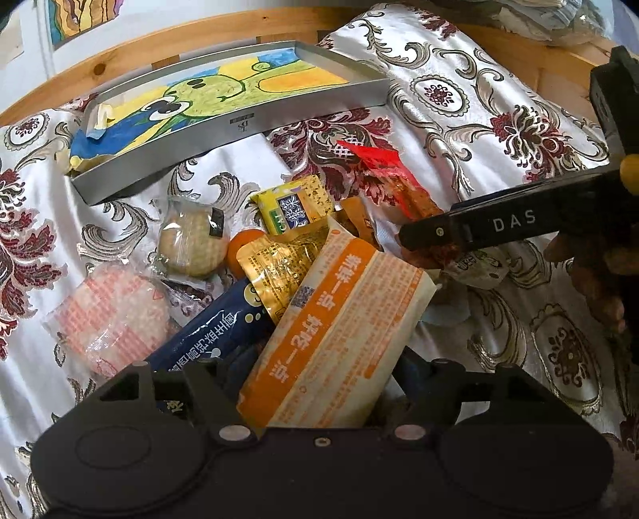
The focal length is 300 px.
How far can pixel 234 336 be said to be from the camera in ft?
0.518

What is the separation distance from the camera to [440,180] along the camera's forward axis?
0.839 ft

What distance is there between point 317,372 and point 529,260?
189 mm

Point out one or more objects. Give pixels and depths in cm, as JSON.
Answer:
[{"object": "yellow packet", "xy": [293, 205], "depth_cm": 21.4}, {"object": "grey metal tray", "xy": [239, 127], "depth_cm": 24.2}, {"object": "pink wrapped snack", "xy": [113, 315], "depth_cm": 14.7}, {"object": "orange-and-cream snack pack", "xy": [336, 331], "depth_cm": 12.1}, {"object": "gold foil packet", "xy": [271, 267], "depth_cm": 16.3}, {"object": "navy blue packet", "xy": [211, 331], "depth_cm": 15.5}]

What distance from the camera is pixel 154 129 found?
0.272 metres

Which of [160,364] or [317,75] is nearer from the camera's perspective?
[160,364]

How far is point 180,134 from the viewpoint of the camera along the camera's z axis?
212mm

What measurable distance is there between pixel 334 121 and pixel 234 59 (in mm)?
261

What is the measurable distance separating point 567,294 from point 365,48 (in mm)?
416

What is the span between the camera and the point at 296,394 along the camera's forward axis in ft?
0.359

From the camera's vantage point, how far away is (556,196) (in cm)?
11.2

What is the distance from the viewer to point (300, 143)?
25.7 cm

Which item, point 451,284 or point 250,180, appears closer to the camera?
point 451,284

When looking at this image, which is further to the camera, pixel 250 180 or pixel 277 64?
pixel 277 64

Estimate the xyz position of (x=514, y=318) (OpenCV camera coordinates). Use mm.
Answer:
(131, 30, 173)

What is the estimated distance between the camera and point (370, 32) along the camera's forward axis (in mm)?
355

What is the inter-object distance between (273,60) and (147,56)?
207mm

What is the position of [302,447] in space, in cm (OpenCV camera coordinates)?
(-0.4, 3.7, 5.6)
